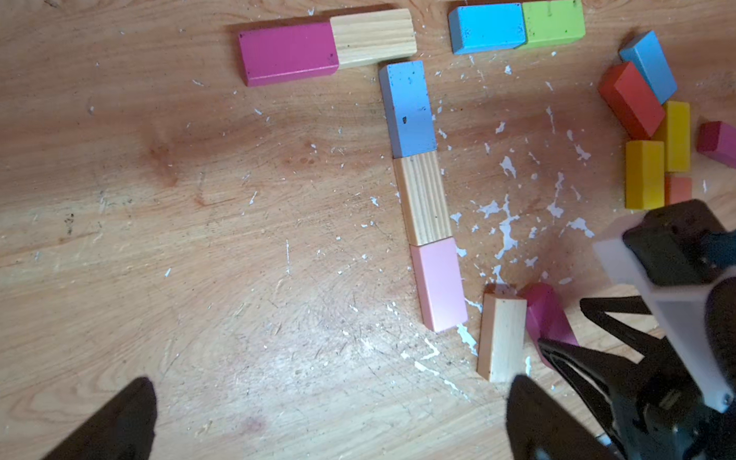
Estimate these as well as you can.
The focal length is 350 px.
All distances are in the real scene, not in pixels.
Input: how far is it point (504, 0) to point (82, 44)
No need to be exact.
Output: 30 cm
Input: Say the depth of point (504, 0). No need to be exact.
Output: 28 cm
Input: What is the depth value of point (66, 107)? No need to be exact.
Output: 18 cm
